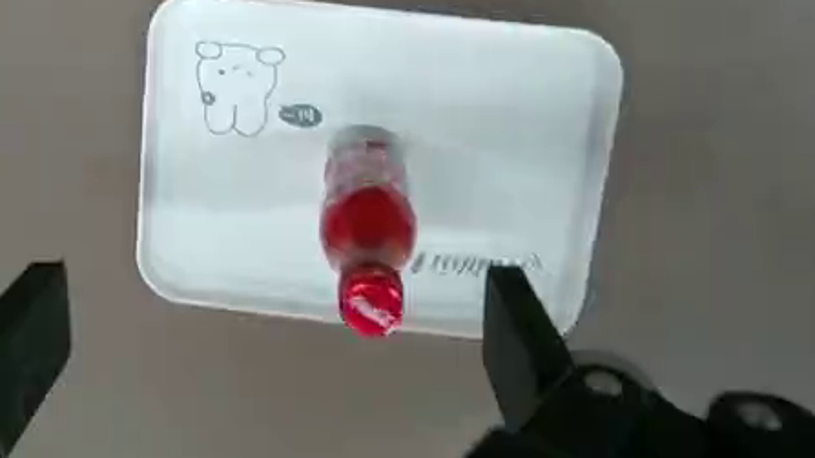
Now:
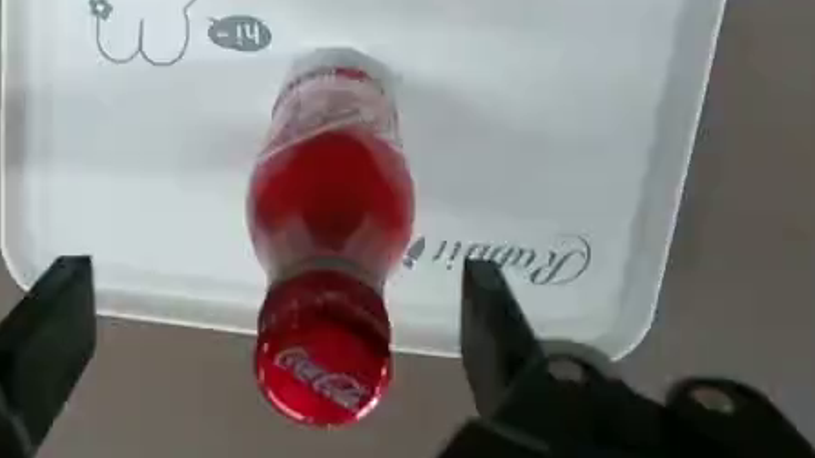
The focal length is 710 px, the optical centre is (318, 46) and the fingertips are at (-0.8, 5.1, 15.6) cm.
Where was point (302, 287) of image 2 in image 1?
[358, 268]
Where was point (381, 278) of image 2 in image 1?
[399, 268]
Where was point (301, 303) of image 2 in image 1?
[359, 276]
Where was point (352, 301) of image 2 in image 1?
[385, 276]
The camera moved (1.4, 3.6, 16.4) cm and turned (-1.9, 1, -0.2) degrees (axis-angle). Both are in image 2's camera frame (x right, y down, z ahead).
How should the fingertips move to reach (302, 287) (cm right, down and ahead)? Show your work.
Match in image 1: (358, 268)
Lens distortion: small
Corrected for the turn = (358, 268) rotated by (1.9, -1, 0.2) degrees = (345, 242)
Disparity in y = 242 − 287 = -45 px
Pixels from centre = 242 − 46 = 196 px
Depth = (focal length × move down − pixels from centre × move ahead) / disparity = (710 × 3.6 − 196 × 16.4) / (-45) = (2556 − 3214.4) / (-45) = -658.4 / (-45) = 14.6 cm
Right of the camera = (x − centre x) × depth / focal length = (302 − 318) × 14.6 / 710 = -0.3 cm
Down from the camera = (y − centre y) × depth / focal length = (287 − 46) × 14.6 / 710 = 5.0 cm
Offset = (right, down, depth) − fingertips = (-0.3, 5.0, 14.6) − (-0.8, 5.1, 15.6) = (0.5, -0.1, -1.0) cm
Would closing now pinch that exact spot? yes
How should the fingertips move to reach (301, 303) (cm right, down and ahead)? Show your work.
Match in image 1: (359, 276)
Lens distortion: small
Corrected for the turn = (359, 276) rotated by (1.9, -1, 0.2) degrees = (345, 250)
Disparity in y = 250 − 303 = -53 px
Pixels from centre = 250 − 46 = 204 px
Depth = (focal length × move down − pixels from centre × move ahead) / disparity = (710 × 3.6 − 204 × 16.4) / (-53) = (2556 − 3345.6) / (-53) = -789.6 / (-53) = 14.9 cm
Right of the camera = (x − centre x) × depth / focal length = (301 − 318) × 14.9 / 710 = -0.4 cm
Down from the camera = (y − centre y) × depth / focal length = (303 − 46) × 14.9 / 710 = 5.4 cm
Offset = (right, down, depth) − fingertips = (-0.4, 5.4, 14.9) − (-0.8, 5.1, 15.6) = (0.4, 0.3, -0.7) cm
Would closing now pinch that exact spot? yes
